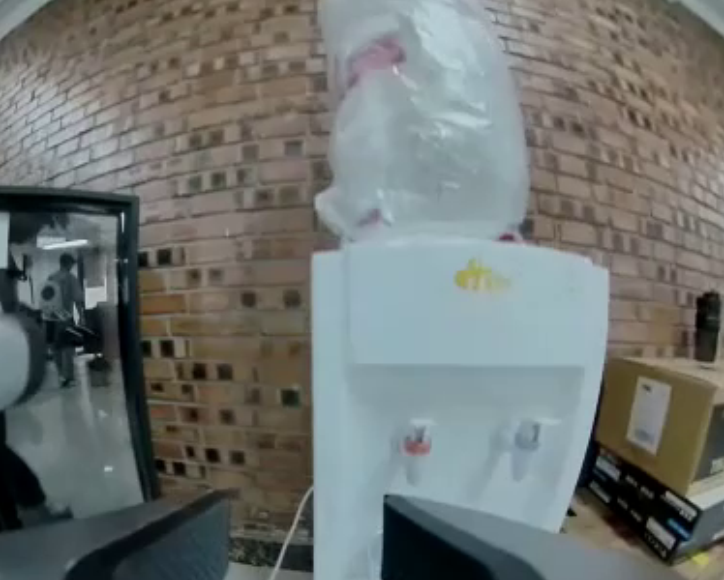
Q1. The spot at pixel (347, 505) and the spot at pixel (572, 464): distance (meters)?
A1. about 0.245 m

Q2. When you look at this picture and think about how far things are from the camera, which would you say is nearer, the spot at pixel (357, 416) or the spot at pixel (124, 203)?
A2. the spot at pixel (357, 416)

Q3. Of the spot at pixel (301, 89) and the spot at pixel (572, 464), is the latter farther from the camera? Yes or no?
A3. no

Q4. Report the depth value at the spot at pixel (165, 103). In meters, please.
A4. about 0.655 m

